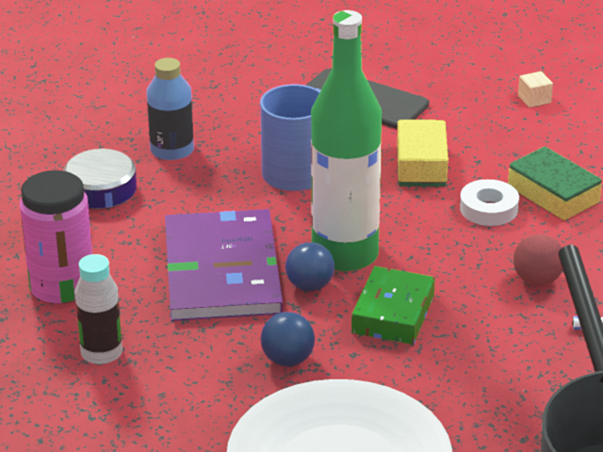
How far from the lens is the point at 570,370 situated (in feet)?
6.251

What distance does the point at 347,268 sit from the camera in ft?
6.712

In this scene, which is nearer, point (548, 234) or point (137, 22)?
point (548, 234)

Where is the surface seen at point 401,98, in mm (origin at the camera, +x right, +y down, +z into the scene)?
(128, -162, 2331)

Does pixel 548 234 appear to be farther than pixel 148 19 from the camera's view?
No

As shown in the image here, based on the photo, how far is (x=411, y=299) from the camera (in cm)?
196.0

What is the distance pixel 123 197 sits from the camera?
7.047ft

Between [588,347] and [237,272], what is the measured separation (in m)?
0.424

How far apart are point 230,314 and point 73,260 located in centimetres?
17.8

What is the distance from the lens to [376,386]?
6.070 ft

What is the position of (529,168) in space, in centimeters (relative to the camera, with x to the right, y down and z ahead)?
(26.8, -6.8, 215.4)

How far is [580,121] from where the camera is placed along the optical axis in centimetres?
229.9

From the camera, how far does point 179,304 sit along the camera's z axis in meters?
1.973

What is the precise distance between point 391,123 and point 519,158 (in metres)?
0.192

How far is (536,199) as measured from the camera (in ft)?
7.042

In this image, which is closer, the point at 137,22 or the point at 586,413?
the point at 586,413

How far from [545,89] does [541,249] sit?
387 mm
